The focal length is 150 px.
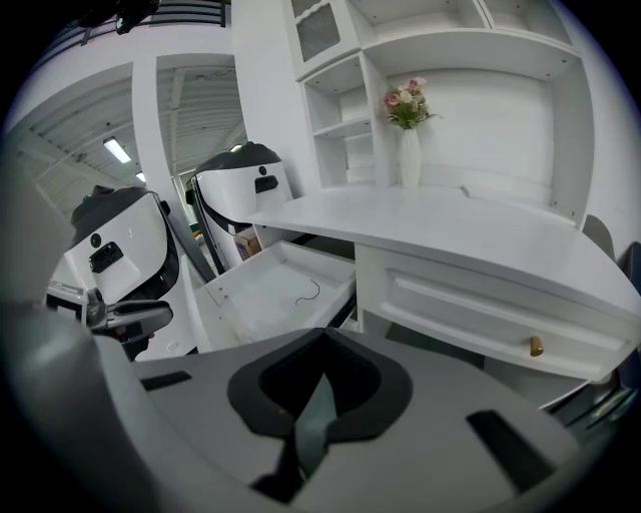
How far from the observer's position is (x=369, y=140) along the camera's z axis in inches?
23.92

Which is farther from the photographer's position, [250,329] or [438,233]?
[250,329]

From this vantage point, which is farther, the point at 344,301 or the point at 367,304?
the point at 344,301

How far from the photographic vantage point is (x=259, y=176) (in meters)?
0.73

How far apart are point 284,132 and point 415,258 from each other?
3.956ft

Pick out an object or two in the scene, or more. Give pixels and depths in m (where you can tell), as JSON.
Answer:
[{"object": "knob", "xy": [535, 346]}, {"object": "open drawer", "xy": [270, 297], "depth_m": 0.412}]

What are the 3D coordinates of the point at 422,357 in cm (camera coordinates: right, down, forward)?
(5.1, 5.2, 6.2)

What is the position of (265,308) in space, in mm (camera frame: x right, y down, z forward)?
(-157, 135, 380)

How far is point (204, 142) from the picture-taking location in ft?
10.09

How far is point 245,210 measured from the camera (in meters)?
0.72

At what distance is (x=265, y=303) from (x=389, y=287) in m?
0.33

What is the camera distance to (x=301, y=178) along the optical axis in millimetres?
1009

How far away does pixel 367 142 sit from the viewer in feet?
2.03

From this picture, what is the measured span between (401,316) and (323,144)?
2.306ft

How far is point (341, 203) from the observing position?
37.3 cm

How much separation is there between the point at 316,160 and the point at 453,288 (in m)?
0.65

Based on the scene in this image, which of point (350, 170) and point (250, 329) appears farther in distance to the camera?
point (350, 170)

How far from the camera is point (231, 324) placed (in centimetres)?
34.3
